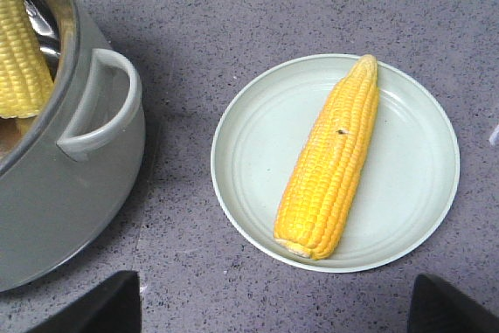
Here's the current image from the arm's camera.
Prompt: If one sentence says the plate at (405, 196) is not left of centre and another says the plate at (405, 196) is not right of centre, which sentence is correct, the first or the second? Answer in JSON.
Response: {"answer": "the first"}

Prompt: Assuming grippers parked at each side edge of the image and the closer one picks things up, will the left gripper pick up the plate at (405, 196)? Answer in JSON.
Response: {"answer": "no"}

